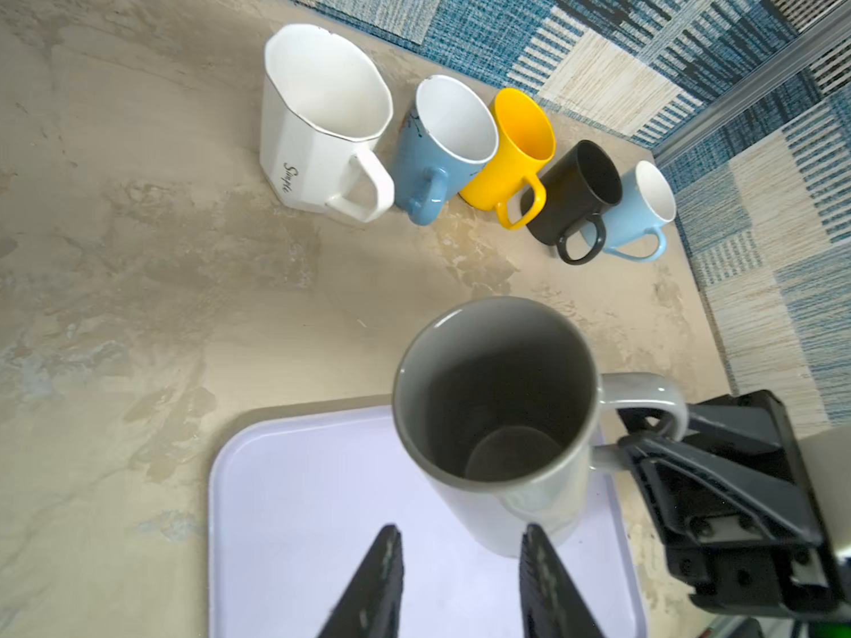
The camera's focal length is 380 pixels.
- Quick one: fingertip distance to the handle at <364, 214>? In millimeters, please.
= 248
- Specify the displacement of the fingertips to the white mug at <326, 112>, resolved along the gripper's left-right, up-down and forward-back axes. In millimeters, please.
= left by 110 / up by 96 / forward by 274
- Sideways move to line up with the yellow mug at <489, 186>, please. In millimeters, please.
= right by 22
- For alignment with the lilac tray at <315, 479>, what lateral step should the arm take? In millimeters, please.
= left by 111
- Seen from my wrist camera, is the yellow mug at <489, 186> above or below my line, and how far? In millimeters, please.
= up by 34
